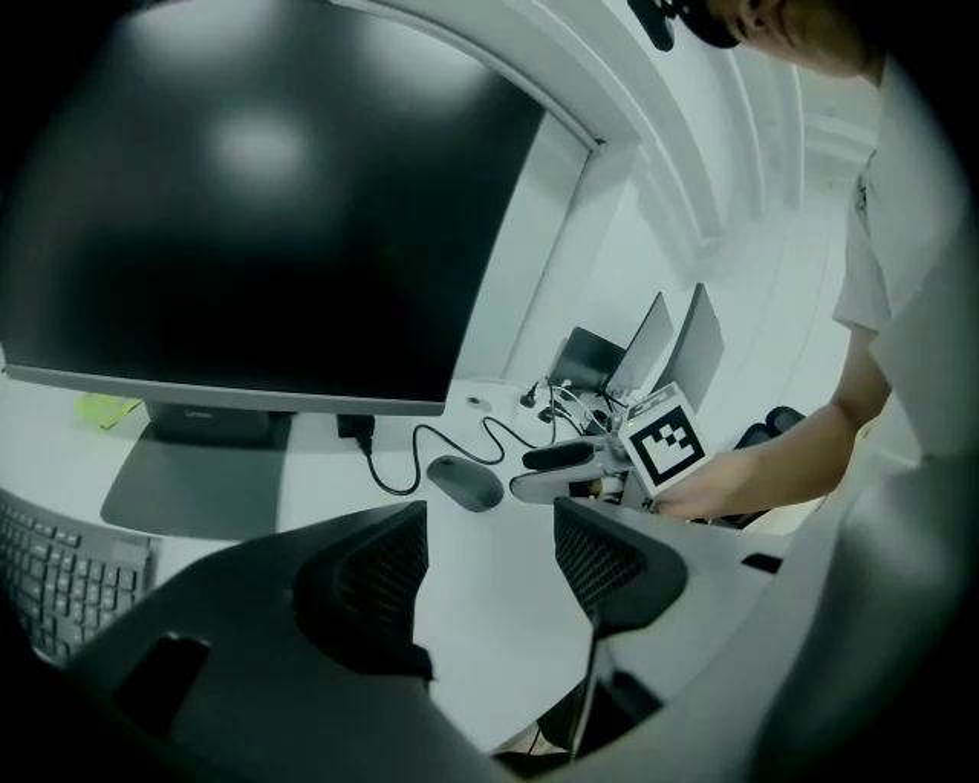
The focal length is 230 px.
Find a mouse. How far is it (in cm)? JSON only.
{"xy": [462, 482], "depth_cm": 29.8}
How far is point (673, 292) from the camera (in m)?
1.099
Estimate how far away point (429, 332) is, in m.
0.189
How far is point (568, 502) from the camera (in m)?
0.091
